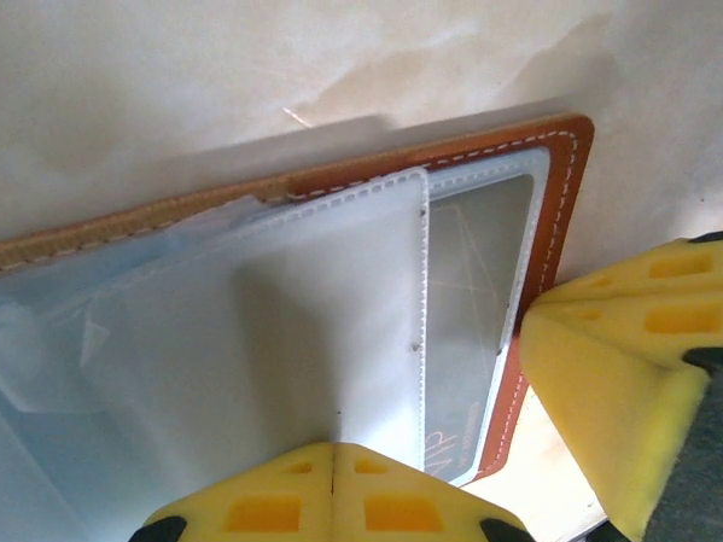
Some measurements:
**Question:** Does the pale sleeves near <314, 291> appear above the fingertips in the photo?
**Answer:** Yes.

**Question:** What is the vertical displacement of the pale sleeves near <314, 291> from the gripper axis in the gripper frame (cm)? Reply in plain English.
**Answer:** In the tool frame, the up-or-down offset from the tool line to the pale sleeves near <314, 291> is 4.0 cm up.

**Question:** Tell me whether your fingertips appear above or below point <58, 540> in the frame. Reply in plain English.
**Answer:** In the frame, the fingertips are above point <58, 540>.

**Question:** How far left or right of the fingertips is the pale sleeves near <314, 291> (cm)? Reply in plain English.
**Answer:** Measured left/right from the fingertips, the pale sleeves near <314, 291> sit 0.3 cm left.

